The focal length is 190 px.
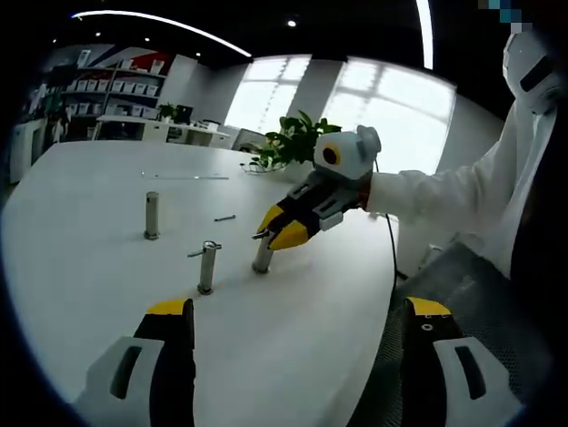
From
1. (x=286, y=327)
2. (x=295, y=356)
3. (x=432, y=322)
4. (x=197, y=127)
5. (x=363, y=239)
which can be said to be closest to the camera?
(x=432, y=322)

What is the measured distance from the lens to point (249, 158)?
1.22 m

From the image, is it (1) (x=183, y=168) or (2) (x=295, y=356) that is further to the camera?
(1) (x=183, y=168)

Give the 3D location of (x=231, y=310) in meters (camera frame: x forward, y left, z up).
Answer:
(0.183, 0.058, -0.102)

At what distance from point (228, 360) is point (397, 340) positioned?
0.23 meters

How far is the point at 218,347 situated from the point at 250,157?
128.5 centimetres

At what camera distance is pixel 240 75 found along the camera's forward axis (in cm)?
377.6

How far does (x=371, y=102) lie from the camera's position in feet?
7.14

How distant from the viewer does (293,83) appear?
9.685 ft

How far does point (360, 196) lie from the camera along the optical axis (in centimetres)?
24.6

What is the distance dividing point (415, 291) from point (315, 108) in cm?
299.5

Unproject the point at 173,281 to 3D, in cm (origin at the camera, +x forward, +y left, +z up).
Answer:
(18.3, 12.7, -7.6)

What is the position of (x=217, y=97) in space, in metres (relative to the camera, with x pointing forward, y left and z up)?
(4.280, 1.816, 3.087)

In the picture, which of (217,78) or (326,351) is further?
(217,78)

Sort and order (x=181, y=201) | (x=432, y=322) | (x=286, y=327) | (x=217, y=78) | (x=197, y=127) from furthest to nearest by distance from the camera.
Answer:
(x=217, y=78) > (x=197, y=127) > (x=181, y=201) > (x=286, y=327) > (x=432, y=322)

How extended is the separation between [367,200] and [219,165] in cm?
67.2

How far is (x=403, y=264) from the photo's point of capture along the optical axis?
2076mm

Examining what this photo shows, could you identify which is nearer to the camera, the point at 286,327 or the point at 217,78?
the point at 286,327

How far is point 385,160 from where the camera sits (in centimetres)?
218.7

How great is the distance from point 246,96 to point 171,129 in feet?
5.97

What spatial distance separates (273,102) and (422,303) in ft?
12.65

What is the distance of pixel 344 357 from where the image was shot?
0.523 feet

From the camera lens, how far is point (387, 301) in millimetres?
278
